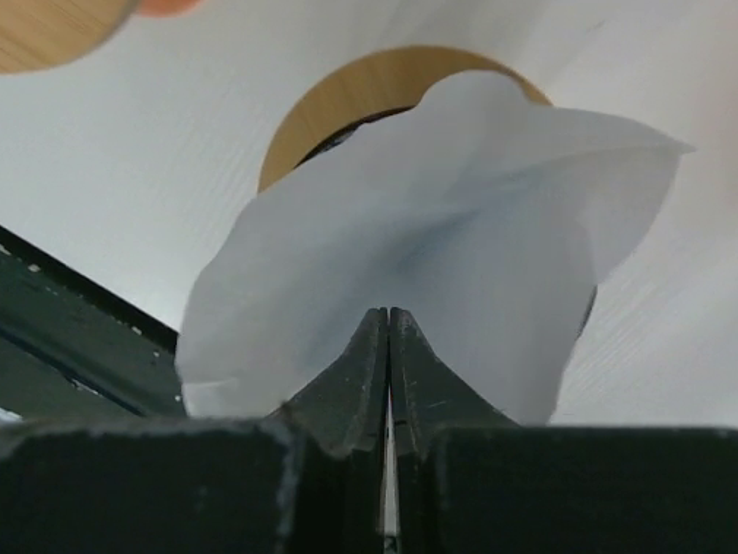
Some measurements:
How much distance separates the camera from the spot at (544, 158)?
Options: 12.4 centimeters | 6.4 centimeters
12.4 centimeters
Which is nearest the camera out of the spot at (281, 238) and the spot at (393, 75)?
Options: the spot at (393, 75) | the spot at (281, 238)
the spot at (281, 238)
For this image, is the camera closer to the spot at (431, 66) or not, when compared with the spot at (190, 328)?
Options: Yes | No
No
